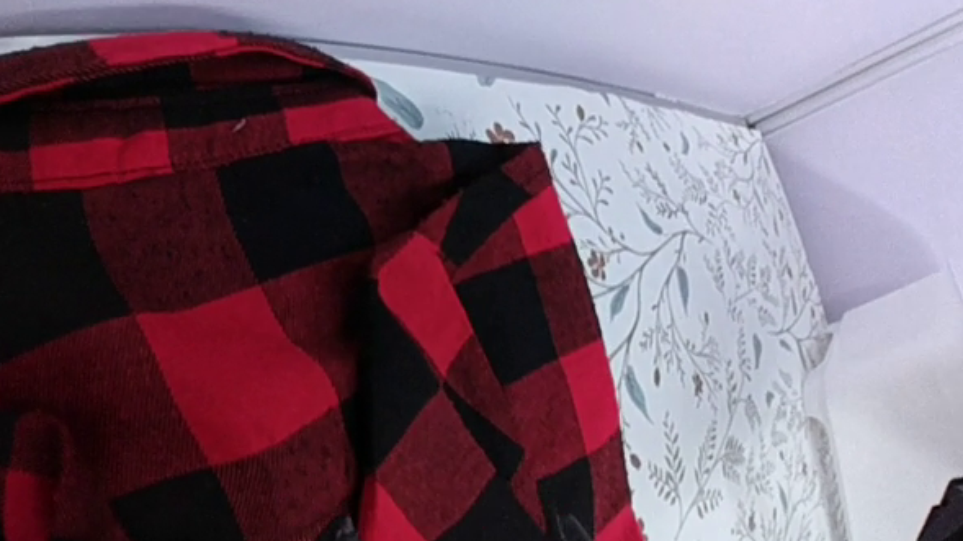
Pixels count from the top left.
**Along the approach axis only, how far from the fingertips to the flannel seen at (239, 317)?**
Looks like 52 mm.

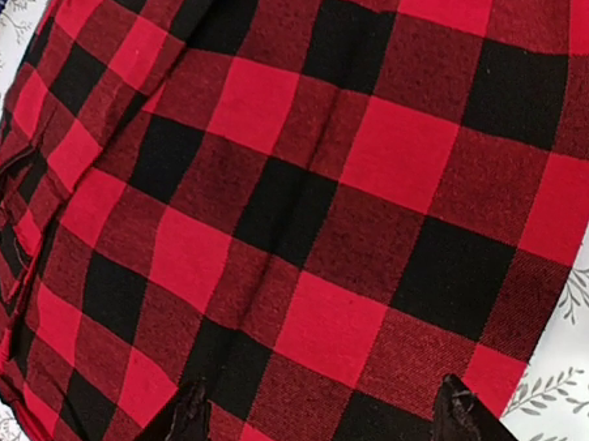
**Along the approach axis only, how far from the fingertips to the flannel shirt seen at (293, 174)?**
Looks like 113 mm.

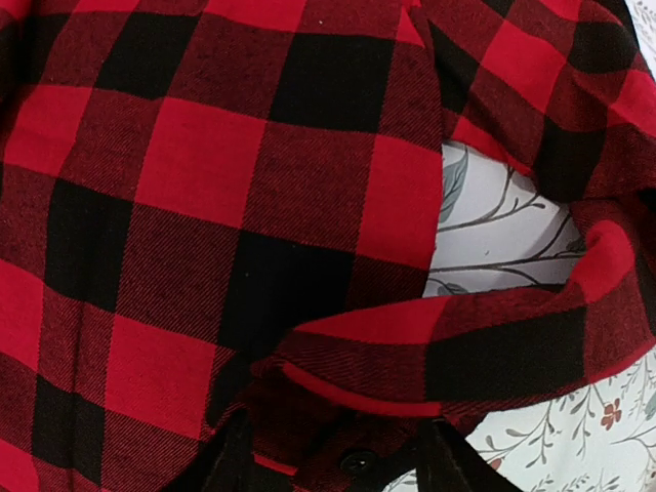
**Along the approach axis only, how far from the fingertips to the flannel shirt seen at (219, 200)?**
Looks like 47 mm.

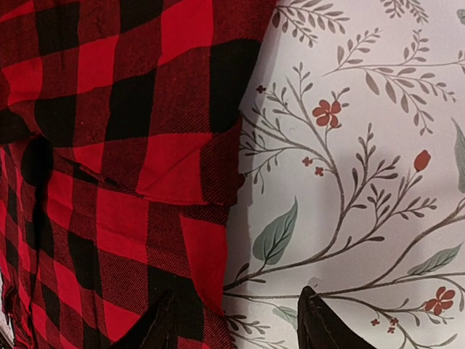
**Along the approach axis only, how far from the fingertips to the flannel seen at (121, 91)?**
Looks like 84 mm.

